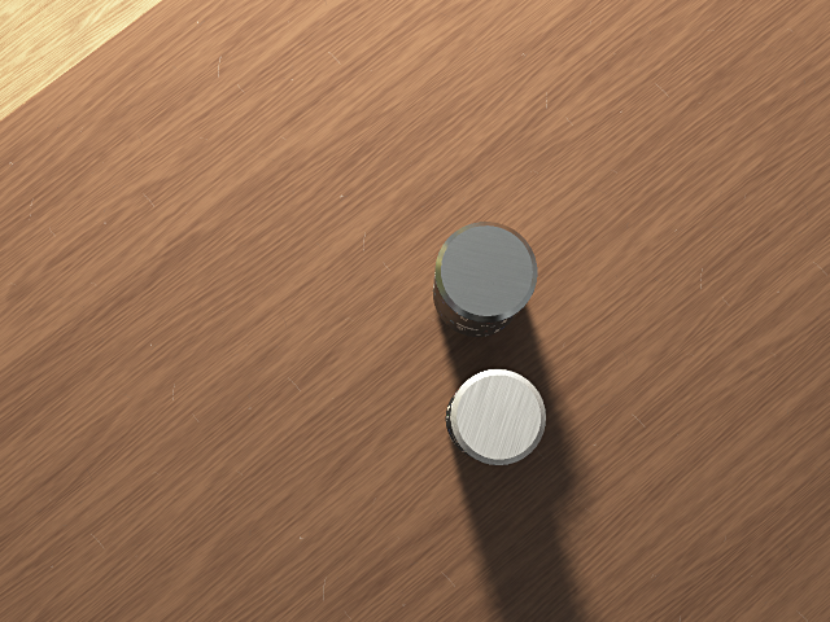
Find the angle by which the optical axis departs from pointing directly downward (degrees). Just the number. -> 8
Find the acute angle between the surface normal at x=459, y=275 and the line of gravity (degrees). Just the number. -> 0
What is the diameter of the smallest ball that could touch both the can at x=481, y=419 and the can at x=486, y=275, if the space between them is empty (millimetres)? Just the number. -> 35
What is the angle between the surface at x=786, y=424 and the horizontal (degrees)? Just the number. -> 0
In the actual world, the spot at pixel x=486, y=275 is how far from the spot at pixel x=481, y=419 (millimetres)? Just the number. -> 103
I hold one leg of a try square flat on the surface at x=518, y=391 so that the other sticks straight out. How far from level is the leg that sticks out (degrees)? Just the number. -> 90
